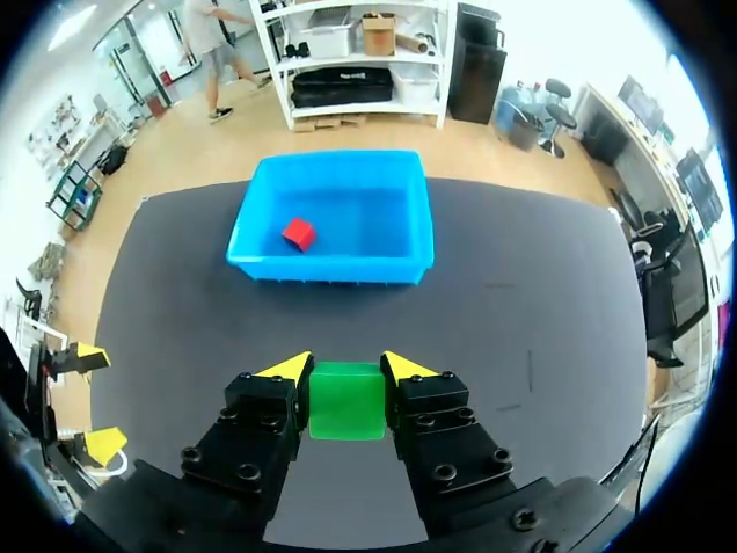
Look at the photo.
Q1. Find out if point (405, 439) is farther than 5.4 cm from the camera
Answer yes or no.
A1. yes

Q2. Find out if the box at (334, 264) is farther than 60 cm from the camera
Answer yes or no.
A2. no

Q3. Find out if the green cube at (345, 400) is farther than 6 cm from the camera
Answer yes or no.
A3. yes

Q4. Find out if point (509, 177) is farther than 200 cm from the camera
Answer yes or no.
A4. no

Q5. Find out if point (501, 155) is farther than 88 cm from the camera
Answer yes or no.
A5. yes

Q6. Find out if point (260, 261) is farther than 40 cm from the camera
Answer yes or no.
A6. no

